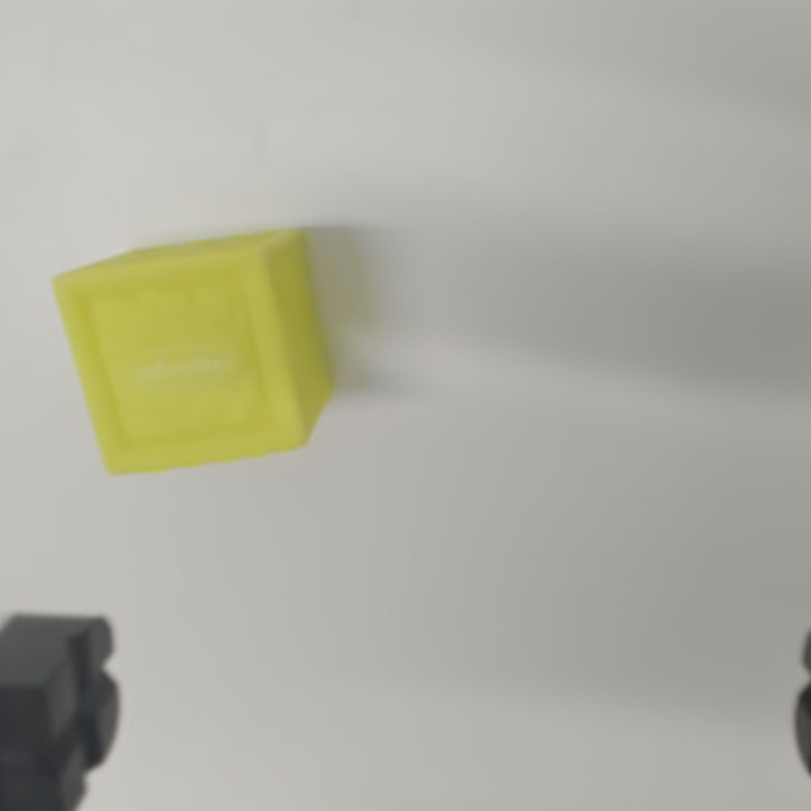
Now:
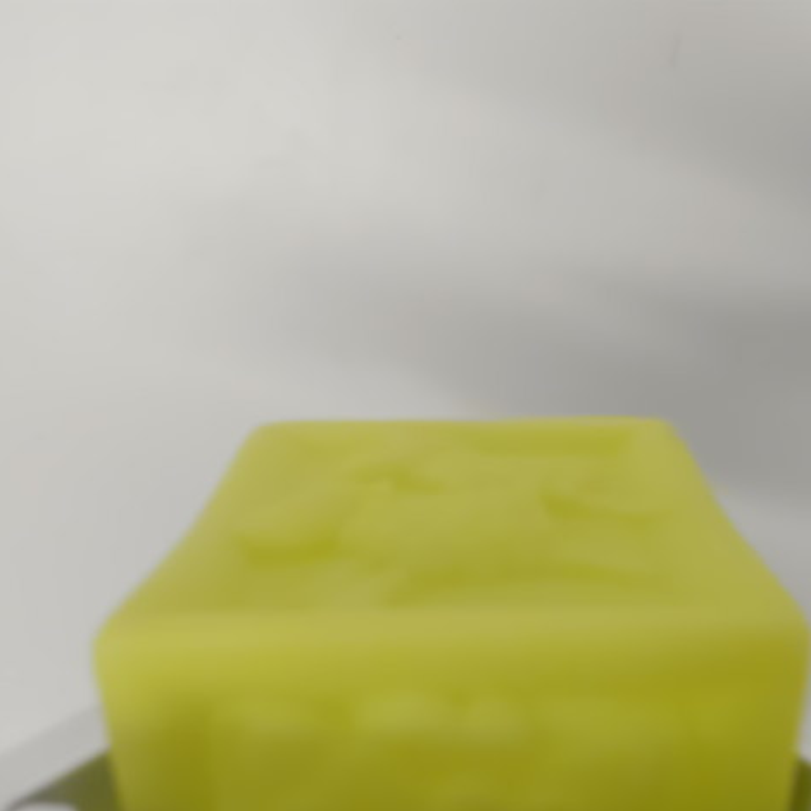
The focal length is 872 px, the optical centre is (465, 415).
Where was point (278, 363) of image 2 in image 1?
[55, 345]
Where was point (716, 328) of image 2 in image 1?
[454, 258]
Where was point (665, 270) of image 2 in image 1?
[393, 209]
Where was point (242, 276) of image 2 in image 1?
[4, 268]
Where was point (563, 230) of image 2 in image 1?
[291, 184]
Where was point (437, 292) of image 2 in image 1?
hidden
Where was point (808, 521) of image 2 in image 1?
[579, 430]
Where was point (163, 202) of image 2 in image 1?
out of view
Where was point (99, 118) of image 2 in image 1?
out of view
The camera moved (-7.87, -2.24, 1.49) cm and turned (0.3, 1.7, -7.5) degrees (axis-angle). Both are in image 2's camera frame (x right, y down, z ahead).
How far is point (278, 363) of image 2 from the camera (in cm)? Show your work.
Same point in image 1: (55, 345)
Lens distortion: small
With the camera's turn undone = (55, 345) rotated by (-0.3, -1.7, 7.5) degrees = (36, 293)
Parallax in x = 36 - 278 = -242 px
Pixels from centre = 36 - 465 = -429 px
Depth = (focal length * move right - pixels from centre * move ahead) / parallax = (872 * (-7.87) - (-429) * 1.49) / (-242) = (-6862.64 - (-639.21)) / (-242) = -6223.43 / (-242) = 25.7 cm
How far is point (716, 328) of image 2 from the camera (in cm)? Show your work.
Same point in image 1: (454, 258)
Lens distortion: small
With the camera's turn undone = (454, 258) rotated by (-0.3, -1.7, 7.5) degrees = (448, 261)
Parallax in x = 448 - 716 = -268 px
Pixels from centre = 448 - 465 = -17 px
Depth = (focal length * move right - pixels from centre * move ahead) / parallax = (872 * (-7.87) - (-17) * 1.49) / (-268) = (-6862.64 - (-25.33)) / (-268) = -6837.31 / (-268) = 25.5 cm
